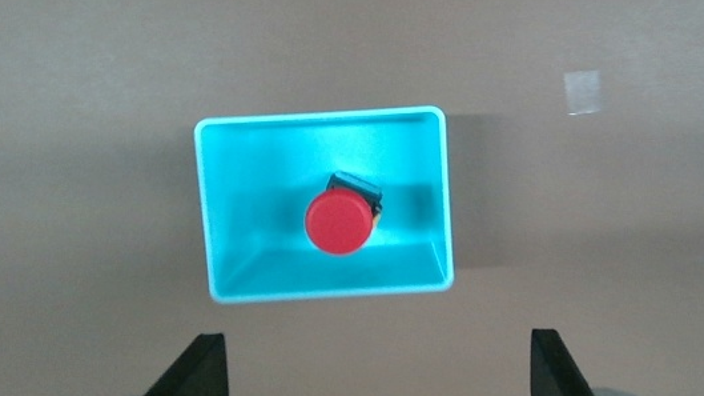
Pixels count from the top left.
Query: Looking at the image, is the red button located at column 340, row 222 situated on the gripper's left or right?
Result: Left
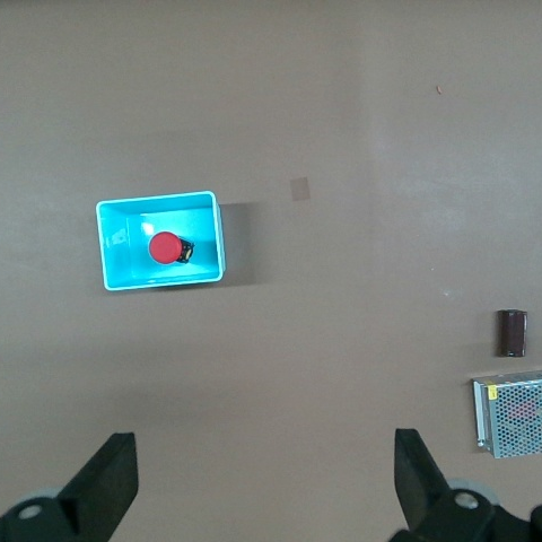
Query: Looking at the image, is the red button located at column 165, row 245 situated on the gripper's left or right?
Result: Left
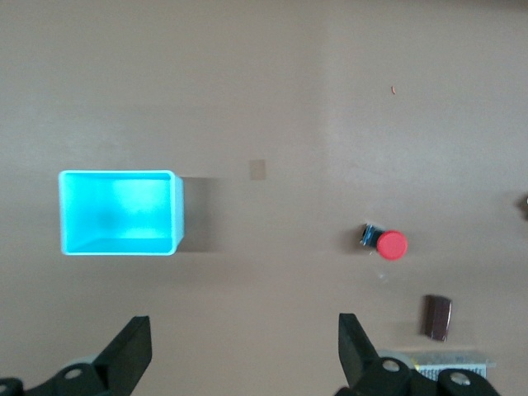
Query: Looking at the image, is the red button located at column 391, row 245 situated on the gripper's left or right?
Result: Right
